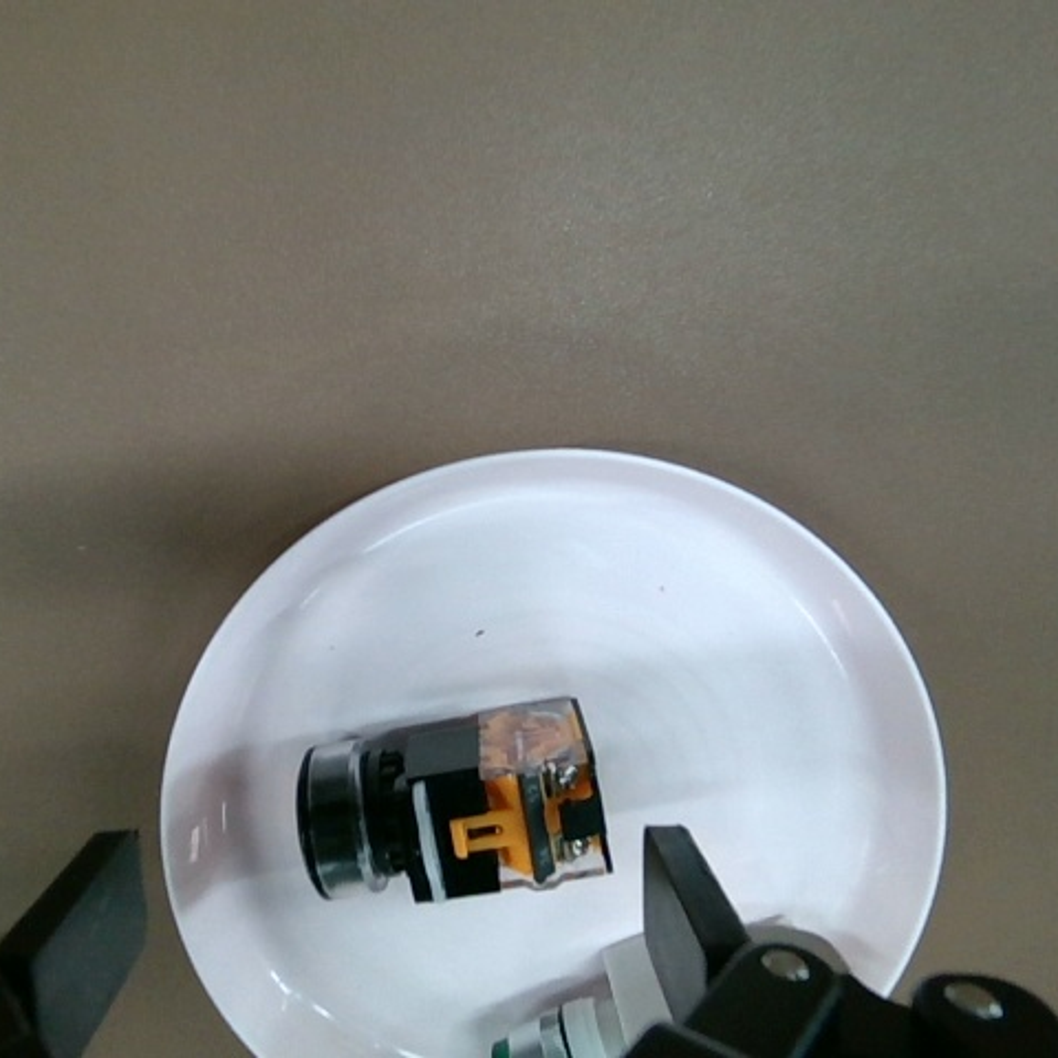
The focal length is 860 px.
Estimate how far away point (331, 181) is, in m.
0.20
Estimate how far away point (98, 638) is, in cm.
21.4
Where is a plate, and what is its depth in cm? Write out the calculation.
Position in the image: (743, 682)
Endpoints: (162, 806), (922, 686)
Apparent span = √((922 - 162)² + (806 - 686)²) = 769 px
Actual span ≈ 17.8 cm
Distance = focal length · actual span / apparent span = 860 · 17.8 / 769 = 19.9 cm
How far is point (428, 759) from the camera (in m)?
0.19
